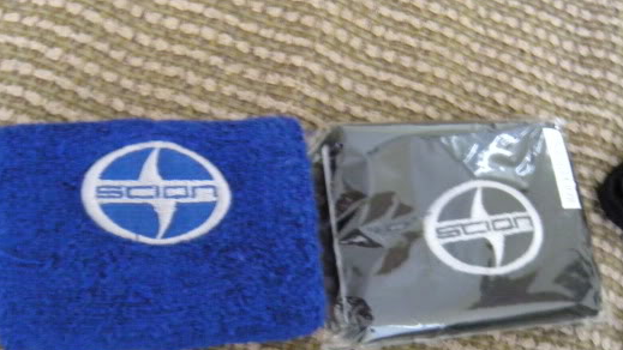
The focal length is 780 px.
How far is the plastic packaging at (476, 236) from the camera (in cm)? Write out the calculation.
Endpoints: (328, 236), (590, 236)
Actual span ≈ 8.7 cm
Apparent span = 590 - 328 = 262 px
Depth = focal length × actual span / apparent span = 780 × 8.7 / 262 = 25.9 cm
